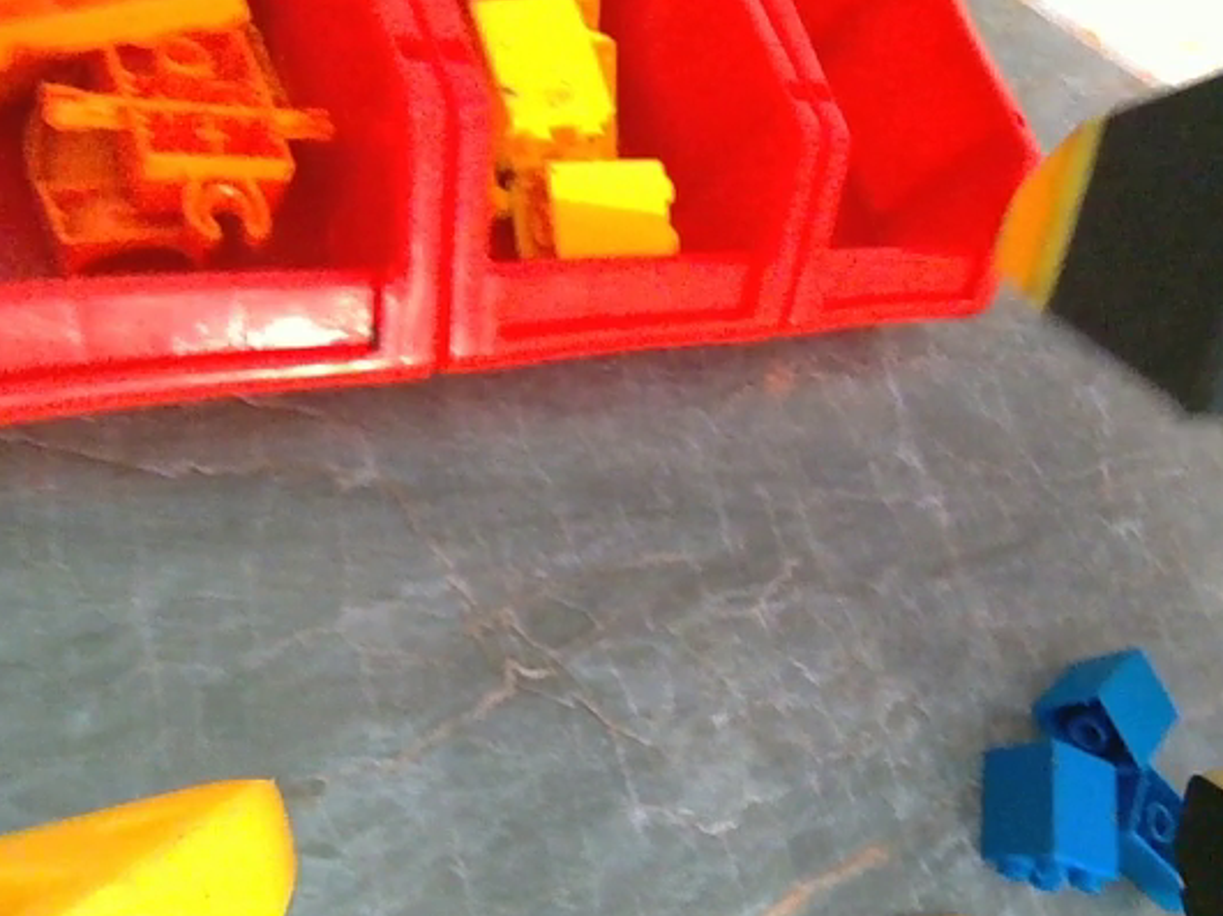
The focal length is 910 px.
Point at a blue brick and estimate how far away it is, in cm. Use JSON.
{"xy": [1046, 794], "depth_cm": 30.1}
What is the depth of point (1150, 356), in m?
0.147
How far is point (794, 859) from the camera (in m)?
0.274
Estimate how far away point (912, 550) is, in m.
0.349
